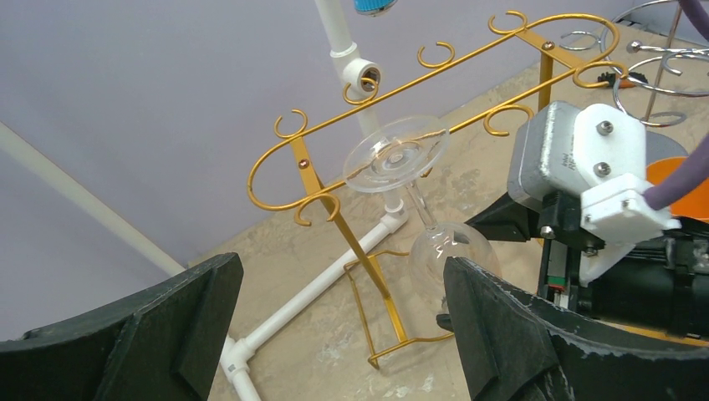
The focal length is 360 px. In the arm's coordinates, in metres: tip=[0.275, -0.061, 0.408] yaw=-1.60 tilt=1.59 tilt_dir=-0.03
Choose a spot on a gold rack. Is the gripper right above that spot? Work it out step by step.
Gold rack: pixel (553, 52)
Going straight down, the gripper lands: below the picture
Gap right in the picture ≈ 0.158 m
Gap up in the picture ≈ 0.210 m
Picture right, in the arm's axes = (cos(yaw), sin(yaw)) = (cos(-1.60), sin(-1.60)) = (-0.029, -1.000)
Picture up, in the arm's axes = (-sin(yaw), cos(yaw)) = (1.000, -0.029)
Move = gap right * picture right + gap up * picture up = 0.158 * (-0.029, -1.000) + 0.210 * (1.000, -0.029) = (0.205, -0.164) m
Target = tip + move = (0.275, -0.061) + (0.205, -0.164) = (0.480, -0.225) m
Length of the move = sqrt(0.205^2 + (-0.164)^2) = 0.263 m
Lined up (within 0.02 m)? 0.263 >= 0.02, so no
